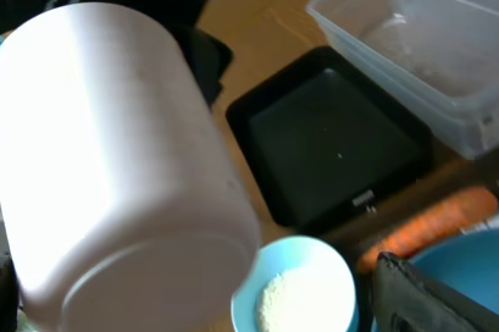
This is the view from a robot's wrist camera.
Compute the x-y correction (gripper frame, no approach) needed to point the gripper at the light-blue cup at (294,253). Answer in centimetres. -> Right 9.7 centimetres, then down 19.6 centimetres
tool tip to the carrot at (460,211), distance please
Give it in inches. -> Approx. 13.3 inches
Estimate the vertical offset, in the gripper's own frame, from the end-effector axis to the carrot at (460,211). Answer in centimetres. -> Down 12.5 centimetres
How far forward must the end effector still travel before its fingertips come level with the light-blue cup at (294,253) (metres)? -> Approx. 0.247 metres
